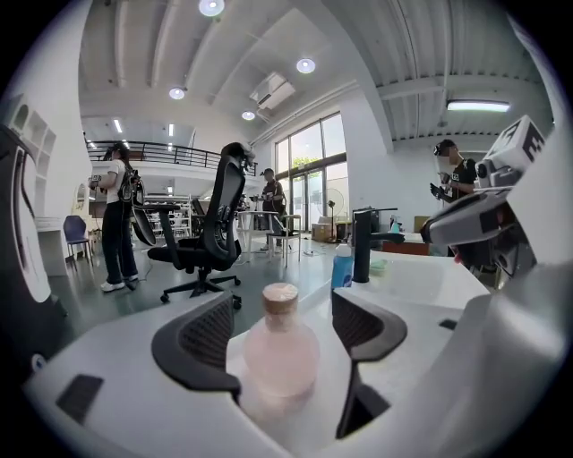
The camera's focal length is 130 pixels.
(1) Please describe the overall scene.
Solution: The scene is a large, bright indoor space with white walls, a high ceiling and tall windows, viewed through a wide-angle lens. A gripper with black jaws is positioned around a pale pink bottle in the foreground, and a black office chair stands behind it. Several people are standing around the room, and robotic equipment is visible on the right.
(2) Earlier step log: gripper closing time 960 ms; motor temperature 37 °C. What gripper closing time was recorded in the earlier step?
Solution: 960 ms
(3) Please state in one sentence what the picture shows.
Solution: The picture shows a pale pink bottle with a cork-like stopper between the black jaws of a gripper, with a bright, spacious room in the background.
(4) How far is point (310, 271) from me, looking through this camera? Tell me briefly.
Solution: Somewhere near 1.62 m.
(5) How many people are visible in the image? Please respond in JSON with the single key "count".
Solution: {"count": 3}
